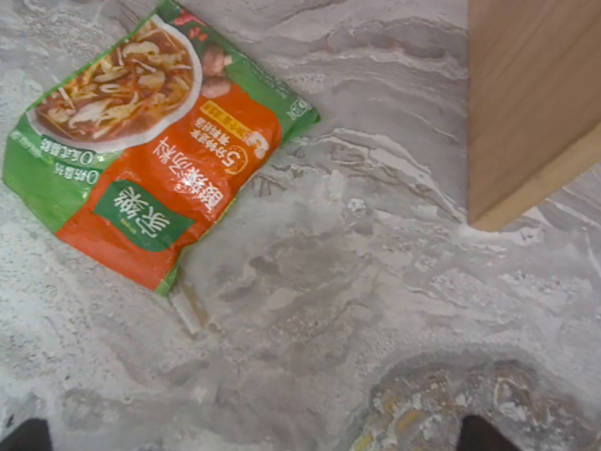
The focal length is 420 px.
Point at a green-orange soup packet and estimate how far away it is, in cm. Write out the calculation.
Location: (160, 143)
Edge pixels: (63, 242), (233, 45)
Size in the image = √((233 − 63)² + (242 − 45)²) = 260 px
Physical size ≈ 13.7 cm
Depth = focal length × physical size / size in the image = 420 × 13.7 / 260 = 22.1 cm
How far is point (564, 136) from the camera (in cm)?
16.4
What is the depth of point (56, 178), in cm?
21.2
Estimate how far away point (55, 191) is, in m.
0.21
